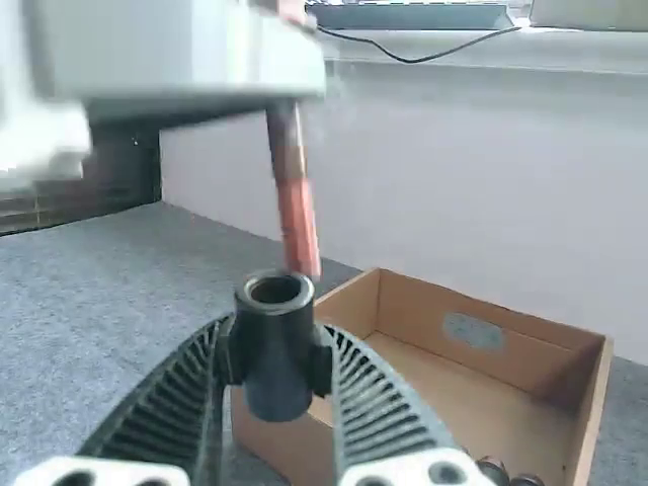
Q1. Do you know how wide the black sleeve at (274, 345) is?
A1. My estimate is 2.2 centimeters.

